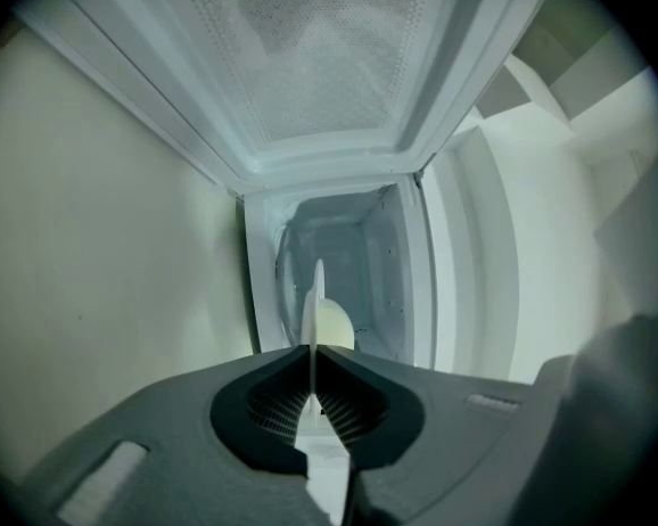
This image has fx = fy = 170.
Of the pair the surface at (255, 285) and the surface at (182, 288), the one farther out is the surface at (255, 285).
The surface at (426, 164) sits 177 mm from the camera.
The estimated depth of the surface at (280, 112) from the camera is 104 mm.
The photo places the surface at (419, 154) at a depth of 158 mm.
